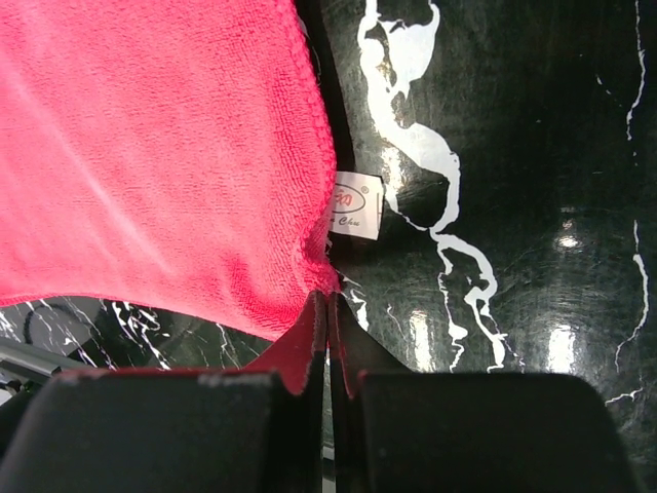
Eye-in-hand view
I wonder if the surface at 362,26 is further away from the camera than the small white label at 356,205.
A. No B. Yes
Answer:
A
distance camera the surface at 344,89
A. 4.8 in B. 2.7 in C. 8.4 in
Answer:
A
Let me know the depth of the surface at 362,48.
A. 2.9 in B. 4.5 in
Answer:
B
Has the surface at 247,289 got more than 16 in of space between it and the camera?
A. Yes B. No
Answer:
B
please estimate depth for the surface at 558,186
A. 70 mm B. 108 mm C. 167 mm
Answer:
B
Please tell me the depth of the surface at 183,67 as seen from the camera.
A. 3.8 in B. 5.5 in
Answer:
B
